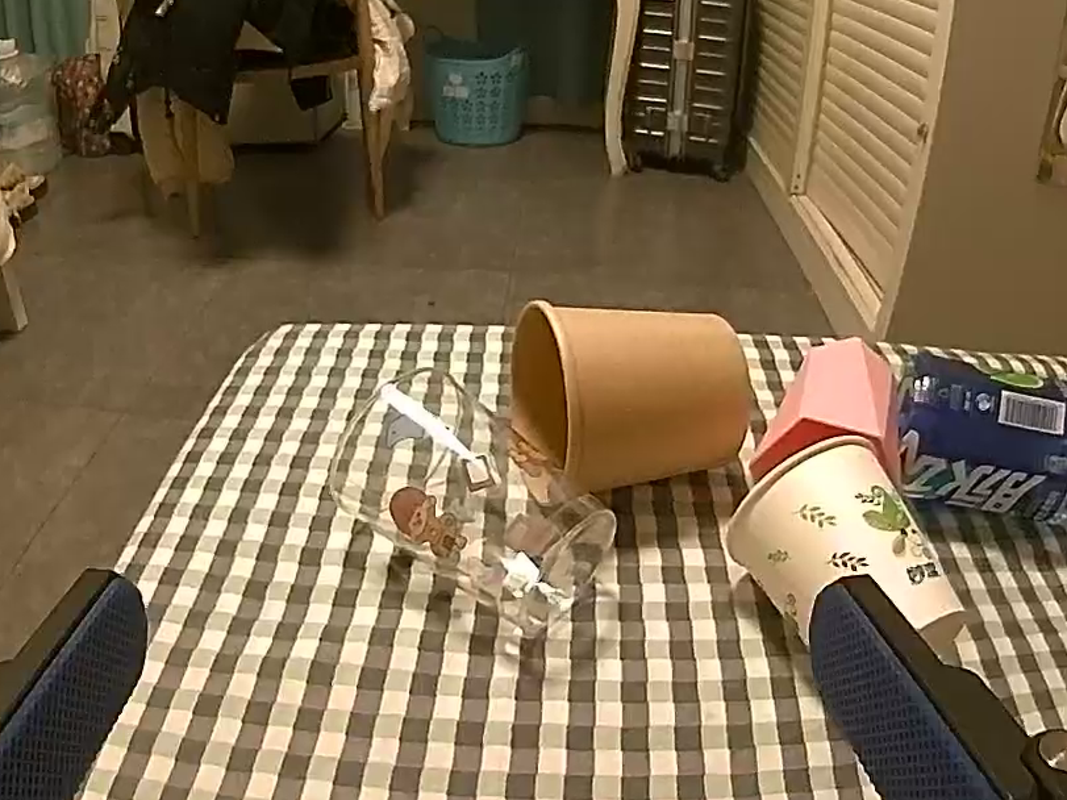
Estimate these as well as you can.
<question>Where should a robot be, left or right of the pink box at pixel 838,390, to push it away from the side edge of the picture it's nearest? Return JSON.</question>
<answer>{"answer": "right"}</answer>
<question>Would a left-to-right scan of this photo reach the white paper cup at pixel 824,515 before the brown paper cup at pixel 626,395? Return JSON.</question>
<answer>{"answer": "no"}</answer>
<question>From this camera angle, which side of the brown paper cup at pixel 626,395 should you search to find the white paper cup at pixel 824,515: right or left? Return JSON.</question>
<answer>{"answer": "right"}</answer>
